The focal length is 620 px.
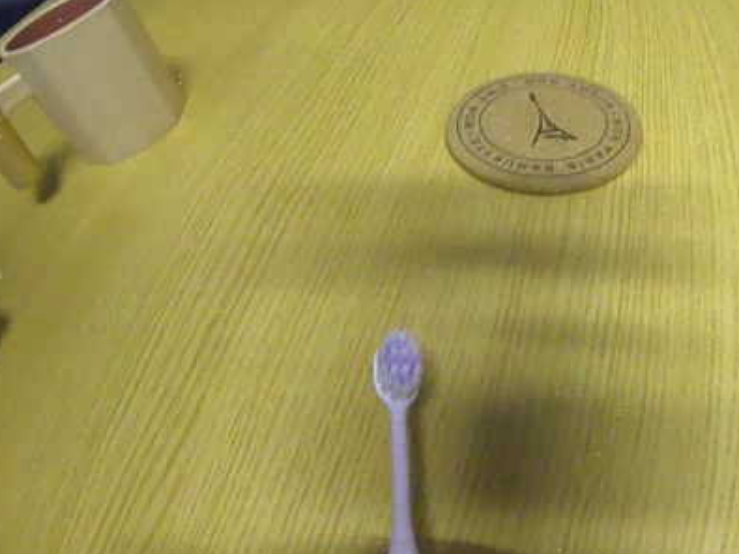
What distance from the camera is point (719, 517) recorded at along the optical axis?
15.0cm

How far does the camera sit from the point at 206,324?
0.790 ft

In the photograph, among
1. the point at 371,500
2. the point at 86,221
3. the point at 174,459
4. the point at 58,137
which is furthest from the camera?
the point at 58,137

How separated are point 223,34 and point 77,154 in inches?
5.84

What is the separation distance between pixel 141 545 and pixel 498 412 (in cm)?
14.0

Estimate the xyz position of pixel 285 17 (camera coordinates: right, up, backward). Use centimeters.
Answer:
(-6.1, 21.5, -39.7)

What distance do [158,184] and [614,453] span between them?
0.263 m

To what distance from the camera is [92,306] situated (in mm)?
263

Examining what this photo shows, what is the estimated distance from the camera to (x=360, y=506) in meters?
0.181

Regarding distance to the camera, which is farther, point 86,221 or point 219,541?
point 86,221

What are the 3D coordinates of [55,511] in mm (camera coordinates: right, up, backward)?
(-128, -104, -201)

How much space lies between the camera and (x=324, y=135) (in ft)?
0.980

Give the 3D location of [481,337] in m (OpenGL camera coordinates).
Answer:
(0.040, -0.024, -0.210)

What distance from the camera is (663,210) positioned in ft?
0.748

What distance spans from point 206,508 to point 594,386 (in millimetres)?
143

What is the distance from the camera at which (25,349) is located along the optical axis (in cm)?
25.7

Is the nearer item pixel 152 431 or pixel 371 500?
pixel 371 500

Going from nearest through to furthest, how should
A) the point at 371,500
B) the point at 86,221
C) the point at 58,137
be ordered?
the point at 371,500 < the point at 86,221 < the point at 58,137

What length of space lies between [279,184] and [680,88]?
0.215 m

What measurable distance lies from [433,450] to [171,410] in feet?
0.338

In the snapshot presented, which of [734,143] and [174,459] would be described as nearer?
[174,459]

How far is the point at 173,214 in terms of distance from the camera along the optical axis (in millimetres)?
288

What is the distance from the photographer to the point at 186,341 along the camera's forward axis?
0.780 ft
